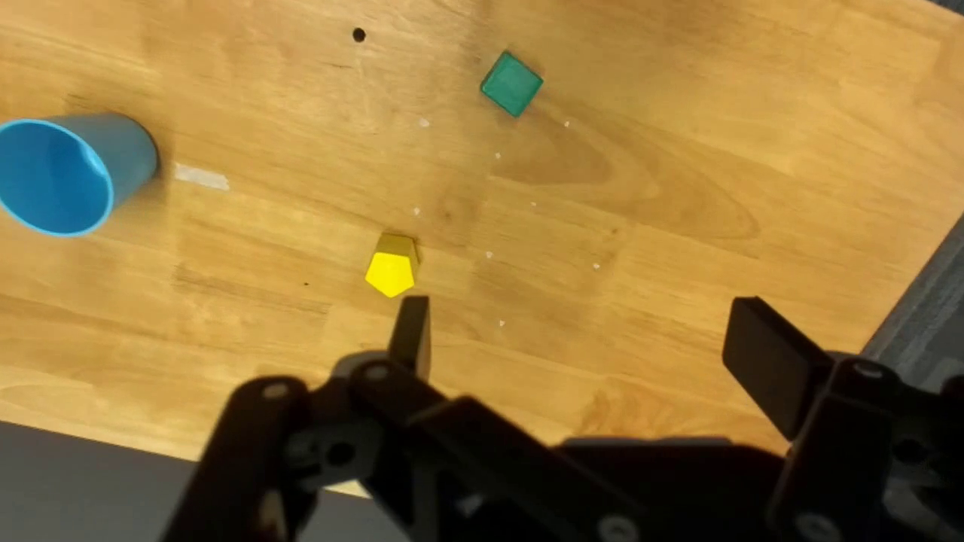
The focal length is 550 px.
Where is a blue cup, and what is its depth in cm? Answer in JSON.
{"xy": [102, 164], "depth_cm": 38.2}
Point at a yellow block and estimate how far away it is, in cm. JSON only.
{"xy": [393, 268], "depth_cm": 46.3}
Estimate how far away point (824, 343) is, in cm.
56.1
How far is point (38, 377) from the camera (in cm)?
56.2
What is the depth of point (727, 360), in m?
0.161
